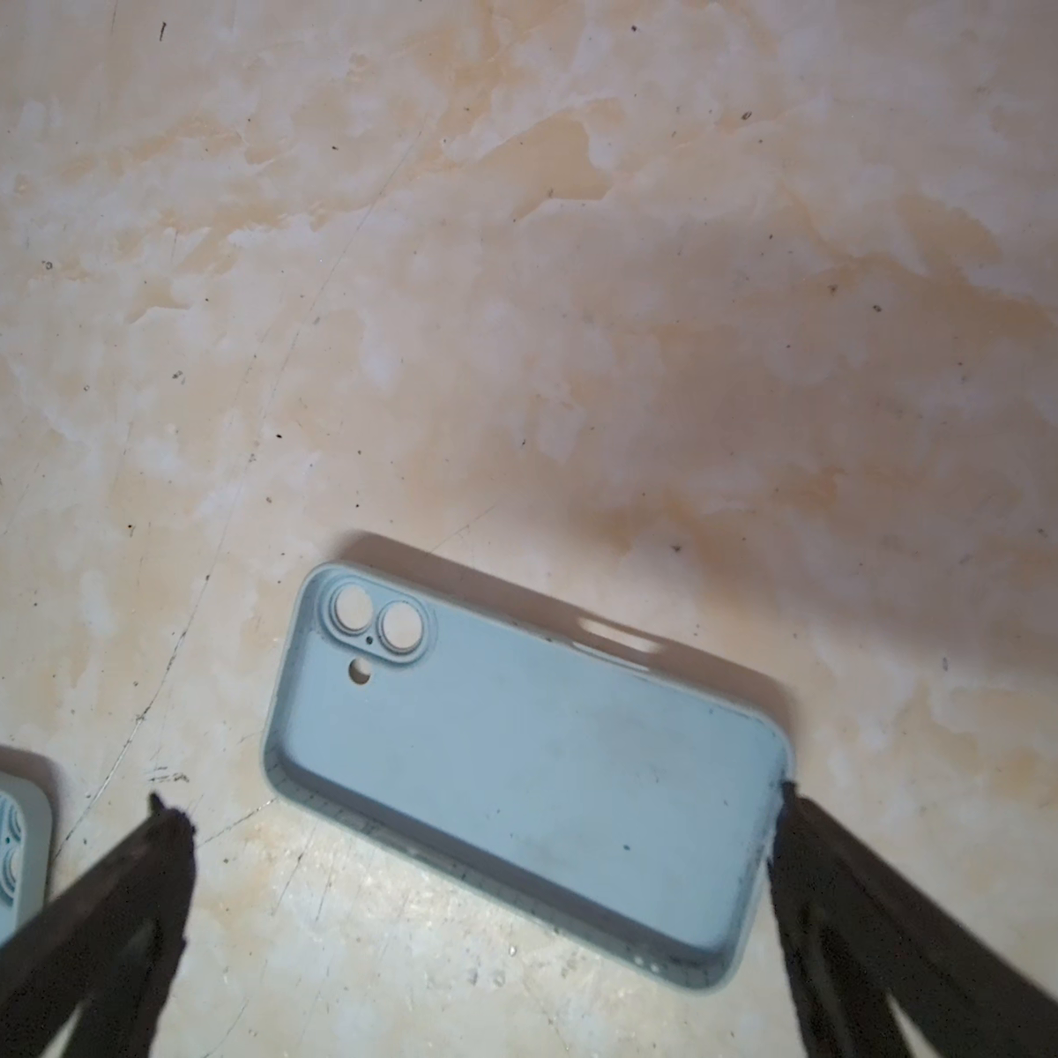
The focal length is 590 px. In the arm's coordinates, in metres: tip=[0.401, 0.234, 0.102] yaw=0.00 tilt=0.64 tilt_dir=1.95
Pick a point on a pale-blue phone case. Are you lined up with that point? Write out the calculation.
Pale-blue phone case: at (530, 778)
Spot straight below the gripper: (552, 732)
Gap right in the image ≈ -0.007 m
Gap up in the image ≈ -0.012 m
Image right, in the arm's axes = (cos(yaw), sin(yaw)) = (cos(0.00), sin(0.00)) = (1.000, 0.000)
Image up, in the arm's axes = (-sin(yaw), cos(yaw)) = (0.000, 1.000)
Move = gap right × image right + gap up × image up = -0.007 × (1.000, 0.000) + (-0.012) × (0.000, 1.000) = (-0.007, -0.012) m
New position = tip + move = (0.401, 0.234) + (-0.007, -0.012) = (0.394, 0.222) m
Distance to move = √((-0.007)² + (-0.012)²) = 0.014 m
Lined up (within 0.02 m)? 0.014 < 0.02, so yes
